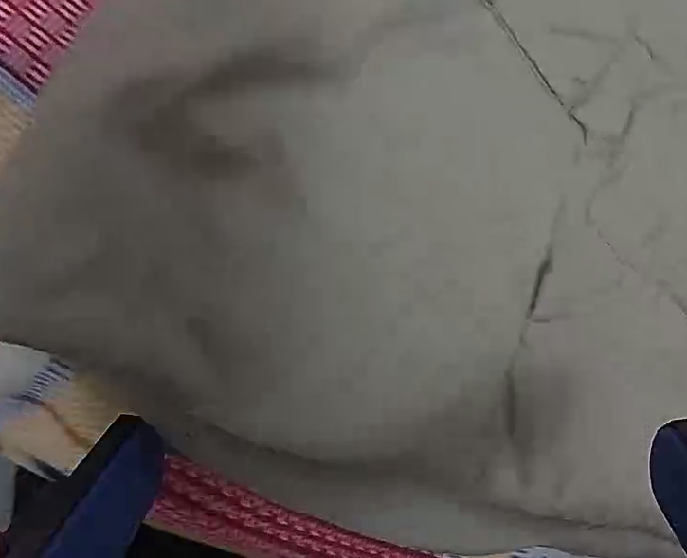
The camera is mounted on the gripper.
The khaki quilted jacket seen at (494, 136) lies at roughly 12.6 cm from the camera.
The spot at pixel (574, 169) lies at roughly 13.7 cm from the camera.
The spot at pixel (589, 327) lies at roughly 14.5 cm from the camera.
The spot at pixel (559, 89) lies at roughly 13.3 cm from the camera.
